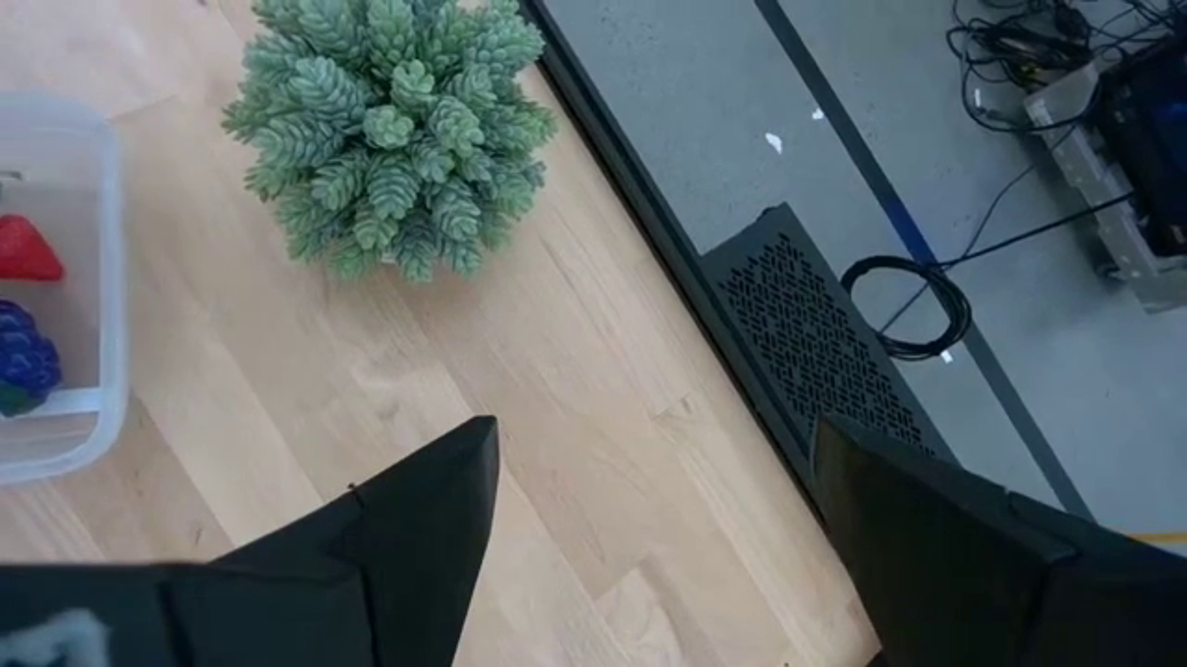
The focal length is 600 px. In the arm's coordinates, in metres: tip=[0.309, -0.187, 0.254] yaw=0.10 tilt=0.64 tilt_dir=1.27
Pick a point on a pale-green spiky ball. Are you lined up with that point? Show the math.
Pale-green spiky ball: at (388, 128)
Where the gripper would land if it went straight down: (490, 461)
Error right in the picture ≈ -0.062 m
Error up in the picture ≈ 0.127 m
Picture right, in the arm's axes = (cos(yaw), sin(yaw)) = (cos(0.10), sin(0.10)) = (0.995, 0.100)
Picture up, in the arm's axes = (-sin(yaw), cos(yaw)) = (-0.100, 0.995)
Move = error right × picture right + error up × picture up = -0.062 × (0.995, 0.100) + 0.127 × (-0.100, 0.995) = (-0.074, 0.120) m
Goal = tip + move = (0.309, -0.187) + (-0.074, 0.120) = (0.235, -0.067) m
Distance to move = √((-0.074)² + 0.120²) = 0.141 m
Lined up (within 0.02 m)? 0.141 ≥ 0.02, so no
